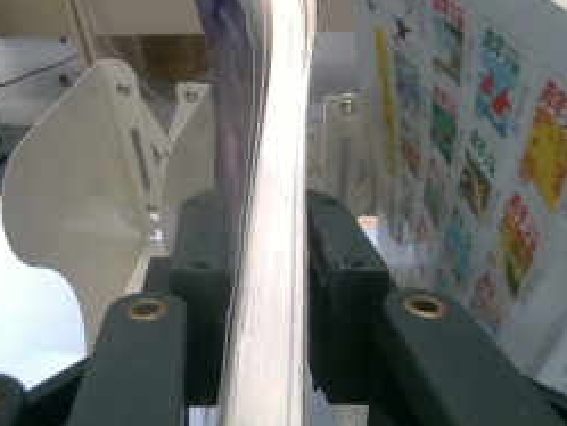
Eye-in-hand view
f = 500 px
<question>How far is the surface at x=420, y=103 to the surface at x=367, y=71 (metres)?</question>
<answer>It comes to 0.053 m.</answer>
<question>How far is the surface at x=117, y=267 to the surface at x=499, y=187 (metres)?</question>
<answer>It comes to 0.286 m.</answer>
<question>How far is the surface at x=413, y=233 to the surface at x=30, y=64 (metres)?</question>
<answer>It comes to 2.279 m.</answer>
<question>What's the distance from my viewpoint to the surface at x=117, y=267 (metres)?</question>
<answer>The depth is 0.368 m.</answer>
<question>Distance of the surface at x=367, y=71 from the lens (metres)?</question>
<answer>Roughly 0.266 m.</answer>
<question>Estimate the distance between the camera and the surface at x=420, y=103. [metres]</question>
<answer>Maybe 0.223 m.</answer>
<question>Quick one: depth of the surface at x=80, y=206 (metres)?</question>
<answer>It's 0.306 m away.</answer>
